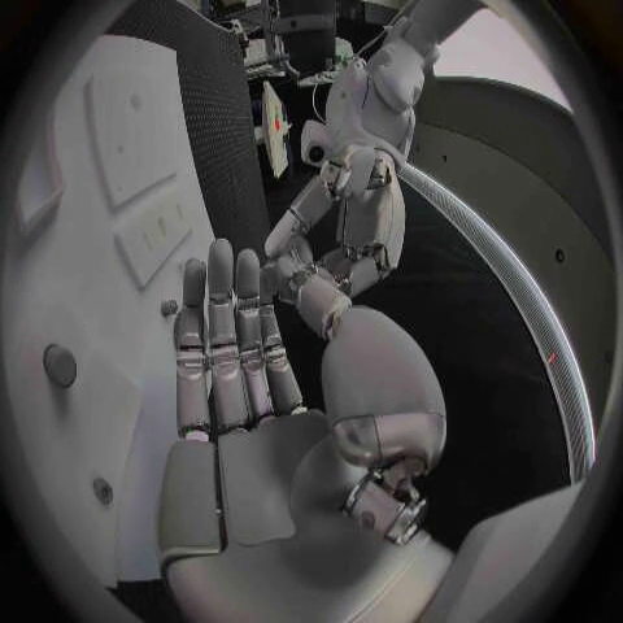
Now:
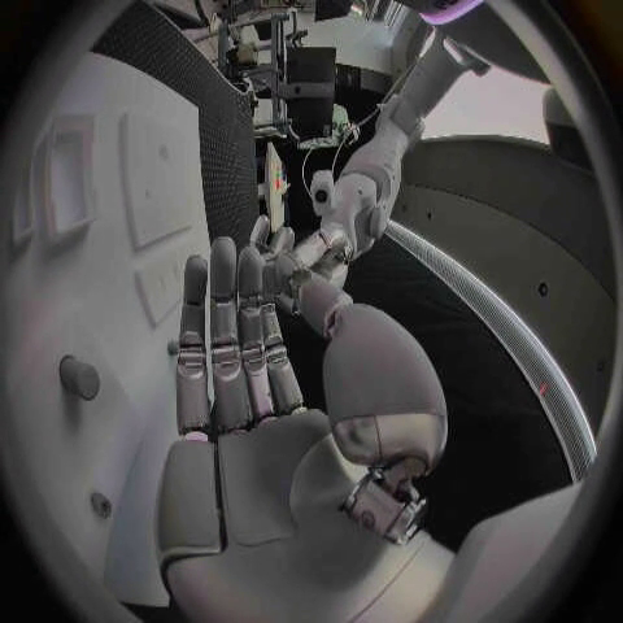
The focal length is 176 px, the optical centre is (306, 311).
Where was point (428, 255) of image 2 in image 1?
[442, 199]
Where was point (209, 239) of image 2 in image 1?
[199, 187]
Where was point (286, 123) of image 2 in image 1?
[283, 59]
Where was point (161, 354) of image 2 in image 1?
[153, 318]
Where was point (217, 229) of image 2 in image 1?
[208, 174]
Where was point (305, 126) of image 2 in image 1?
[305, 61]
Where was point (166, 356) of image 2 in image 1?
[159, 318]
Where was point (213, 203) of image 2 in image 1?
[201, 147]
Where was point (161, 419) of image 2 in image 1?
[160, 386]
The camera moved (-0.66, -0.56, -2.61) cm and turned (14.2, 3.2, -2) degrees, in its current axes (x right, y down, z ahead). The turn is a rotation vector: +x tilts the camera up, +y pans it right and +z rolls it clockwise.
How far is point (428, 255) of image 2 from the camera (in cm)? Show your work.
Match in image 1: (442, 199)
Lens distortion: too large to triangulate
Depth by eye ≈ 180.4 cm
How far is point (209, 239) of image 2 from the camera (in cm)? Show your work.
Match in image 1: (199, 187)
Lens distortion: too large to triangulate
Depth by eye ≈ 27.1 cm
